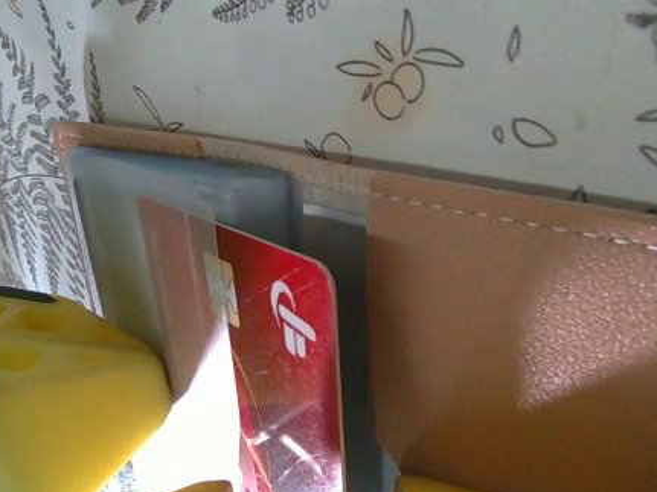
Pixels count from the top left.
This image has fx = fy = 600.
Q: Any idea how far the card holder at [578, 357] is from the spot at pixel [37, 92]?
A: 15.6 cm
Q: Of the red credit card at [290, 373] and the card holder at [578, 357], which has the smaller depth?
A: the card holder
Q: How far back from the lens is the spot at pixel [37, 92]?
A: 16.4 cm
